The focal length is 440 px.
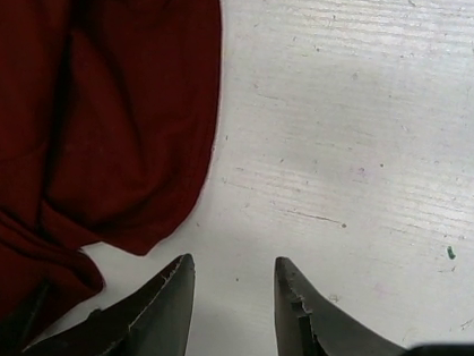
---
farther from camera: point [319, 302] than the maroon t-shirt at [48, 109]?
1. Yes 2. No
2

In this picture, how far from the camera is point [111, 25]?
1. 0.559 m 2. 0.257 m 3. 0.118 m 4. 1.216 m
2

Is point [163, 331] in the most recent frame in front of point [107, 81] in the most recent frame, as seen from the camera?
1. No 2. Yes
2

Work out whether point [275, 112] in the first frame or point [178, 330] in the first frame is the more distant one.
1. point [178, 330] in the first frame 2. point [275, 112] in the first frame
2

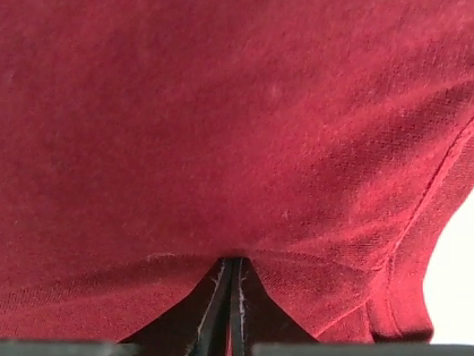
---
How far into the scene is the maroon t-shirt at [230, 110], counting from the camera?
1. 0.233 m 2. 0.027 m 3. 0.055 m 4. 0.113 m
4

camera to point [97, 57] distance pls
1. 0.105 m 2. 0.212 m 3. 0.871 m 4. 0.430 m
1

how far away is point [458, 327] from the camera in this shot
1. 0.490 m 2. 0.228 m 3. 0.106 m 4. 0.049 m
2

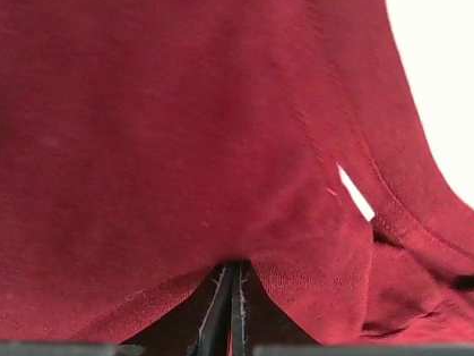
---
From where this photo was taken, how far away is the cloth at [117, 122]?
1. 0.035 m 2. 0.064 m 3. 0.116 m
3

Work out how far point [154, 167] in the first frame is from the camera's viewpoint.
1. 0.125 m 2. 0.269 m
2

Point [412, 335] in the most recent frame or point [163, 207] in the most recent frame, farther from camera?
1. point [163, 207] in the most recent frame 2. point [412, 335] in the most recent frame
2

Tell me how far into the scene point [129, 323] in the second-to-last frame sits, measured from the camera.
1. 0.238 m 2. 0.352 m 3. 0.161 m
3

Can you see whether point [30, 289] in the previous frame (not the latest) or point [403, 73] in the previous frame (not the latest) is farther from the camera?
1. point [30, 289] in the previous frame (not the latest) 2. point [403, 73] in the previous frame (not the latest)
1

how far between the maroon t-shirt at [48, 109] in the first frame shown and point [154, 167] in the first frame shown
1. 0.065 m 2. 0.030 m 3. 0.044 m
1

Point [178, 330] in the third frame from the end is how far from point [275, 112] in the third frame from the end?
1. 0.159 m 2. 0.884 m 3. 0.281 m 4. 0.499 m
1

